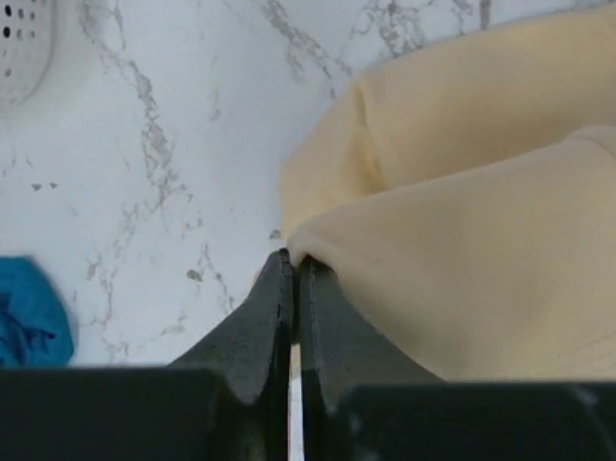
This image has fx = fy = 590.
> Need depth of the surface at (180, 331) from the camera.
About 0.363 m from the camera.
> I'd like the distance from the camera to the surface at (17, 35).
Roughly 0.328 m from the viewpoint.
> From the camera, how far is the surface at (414, 223)?
Estimated at 0.148 m.
> Is the surface at (508, 307) set back farther from the camera than the surface at (281, 159)?
nope
> Length of the straight line joining the surface at (610, 98) and the surface at (508, 307)?
Close to 0.170 m.
> How far from the camera would you say the surface at (388, 42) is?
Close to 0.311 m.
